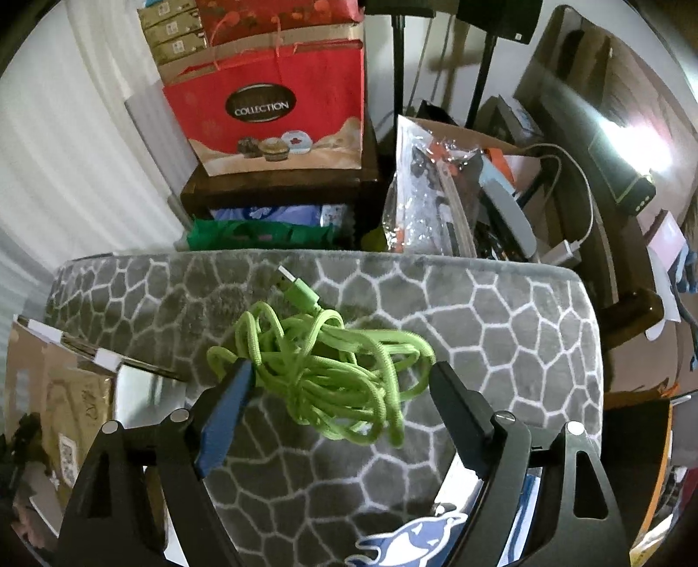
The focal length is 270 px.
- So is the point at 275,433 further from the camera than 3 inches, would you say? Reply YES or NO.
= YES.
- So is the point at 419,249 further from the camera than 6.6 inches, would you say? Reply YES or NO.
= YES.
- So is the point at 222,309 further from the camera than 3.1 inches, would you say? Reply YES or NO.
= YES.
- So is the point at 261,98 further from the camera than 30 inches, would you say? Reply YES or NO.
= NO.
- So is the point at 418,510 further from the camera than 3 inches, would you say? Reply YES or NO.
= YES.
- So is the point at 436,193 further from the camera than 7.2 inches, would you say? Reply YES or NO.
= YES.
